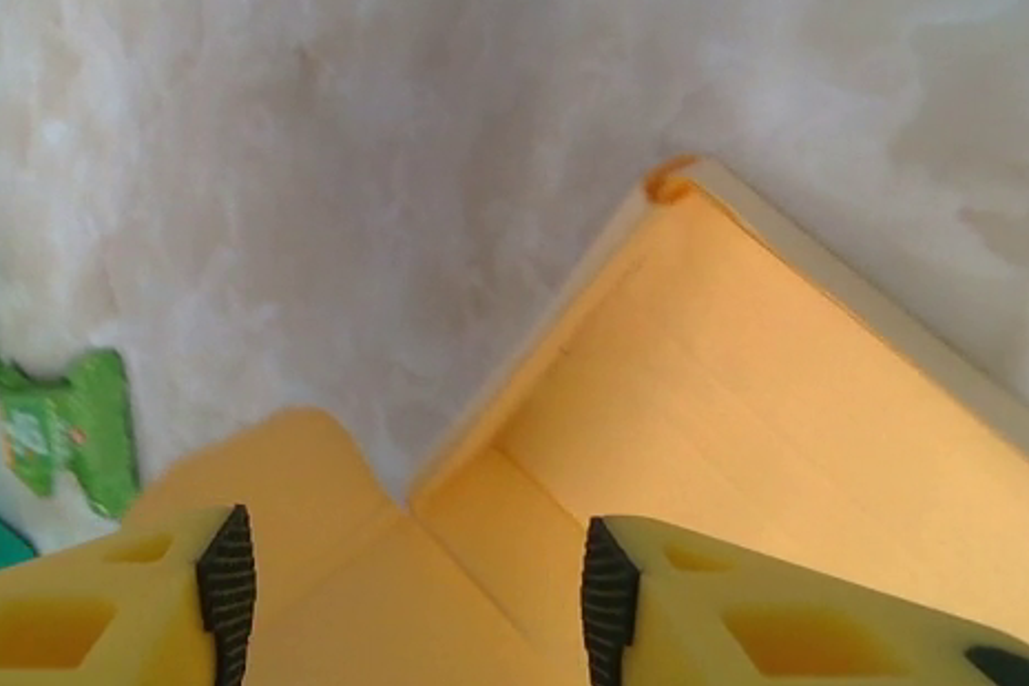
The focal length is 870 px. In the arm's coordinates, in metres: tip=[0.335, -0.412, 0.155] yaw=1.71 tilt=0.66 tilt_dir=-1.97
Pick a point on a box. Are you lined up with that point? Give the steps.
Box: pixel (777, 408)
Spot straight below the gripper: (732, 318)
Gap right in the picture: about 0.011 m
Gap up in the picture: about -0.020 m
Picture right, in the arm's axes = (cos(yaw), sin(yaw)) = (cos(1.71), sin(1.71)) = (-0.139, 0.990)
Picture up, in the arm's axes = (-sin(yaw), cos(yaw)) = (-0.990, -0.139)
Move = gap right * picture right + gap up * picture up = 0.011 * (-0.139, 0.990) + (-0.020) * (-0.990, -0.139) = (0.018, 0.014) m
Goal = tip + move = (0.335, -0.412) + (0.018, 0.014) = (0.353, -0.398) m
Distance to move = sqrt(0.018^2 + 0.014^2) = 0.023 m
Lined up (within 0.02 m)? 0.023 >= 0.02, so no
